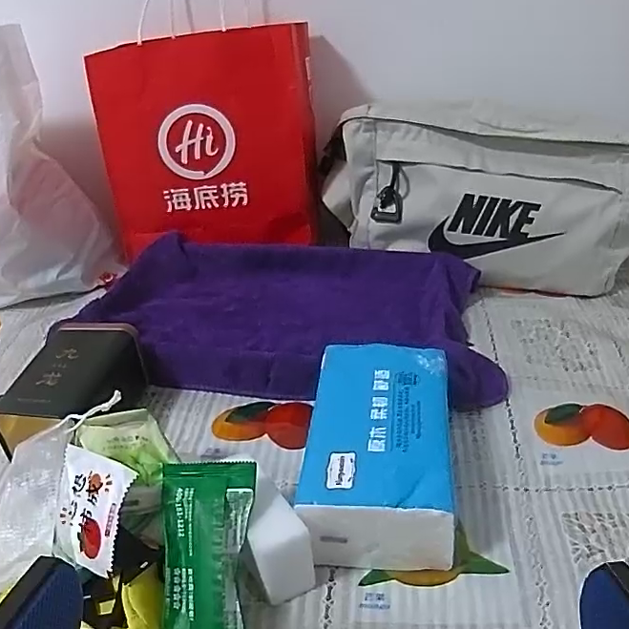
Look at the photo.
[request] If the grey Nike pouch gets picked up only if it is not farther from the camera than the blue tissue pack, does the grey Nike pouch get picked up?
A) no
B) yes
[reply] A
[request] If a sideways scanning beam hits the blue tissue pack after the green sachet @ (205, 501), is it travelling toward the right or left?
A) right
B) left
[reply] A
[request] If the green sachet @ (205, 501) were pushed straight toward the blue tissue pack, which way would it move from the camera's view, right or left?
A) right
B) left
[reply] A
[request] If this photo were flipped upside down, would the green sachet @ (205, 501) appear below the grey Nike pouch?
A) yes
B) no
[reply] B
[request] If a ripple spread out evenly in all directions from the camera, which object would it pass first, the blue tissue pack or the grey Nike pouch?
A) the grey Nike pouch
B) the blue tissue pack
[reply] B
